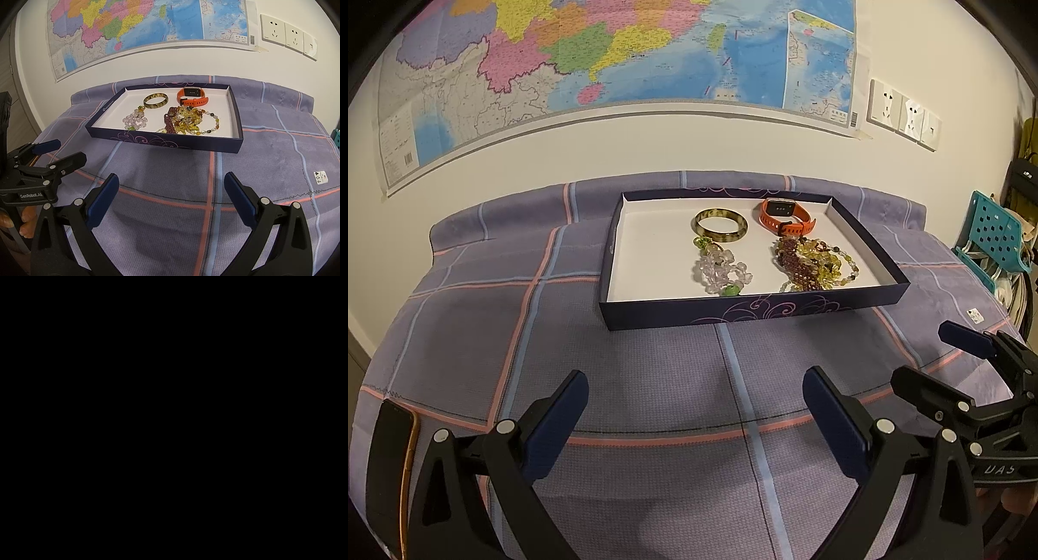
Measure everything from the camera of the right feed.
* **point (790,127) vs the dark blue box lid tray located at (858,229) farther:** point (790,127)
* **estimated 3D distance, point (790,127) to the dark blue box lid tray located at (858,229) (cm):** 19.5
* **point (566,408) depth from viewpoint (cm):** 8.5
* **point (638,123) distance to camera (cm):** 30.7
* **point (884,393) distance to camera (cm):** 15.5
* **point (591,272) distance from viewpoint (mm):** 245
